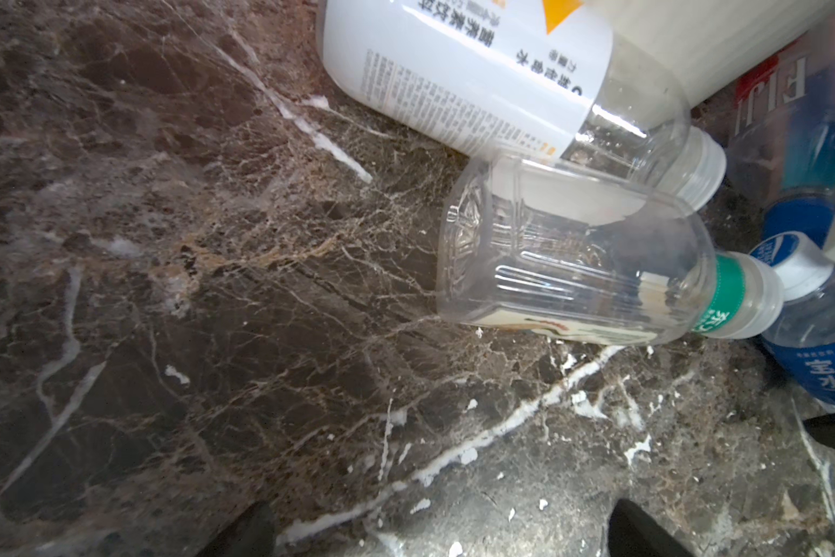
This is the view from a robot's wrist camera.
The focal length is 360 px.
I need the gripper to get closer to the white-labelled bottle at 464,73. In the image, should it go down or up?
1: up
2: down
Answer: 1
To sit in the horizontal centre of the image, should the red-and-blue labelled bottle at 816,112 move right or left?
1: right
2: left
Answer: 2
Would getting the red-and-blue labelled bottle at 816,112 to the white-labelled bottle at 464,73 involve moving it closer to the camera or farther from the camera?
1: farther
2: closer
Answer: 2
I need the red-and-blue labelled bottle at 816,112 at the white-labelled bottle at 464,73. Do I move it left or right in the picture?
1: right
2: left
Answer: 2
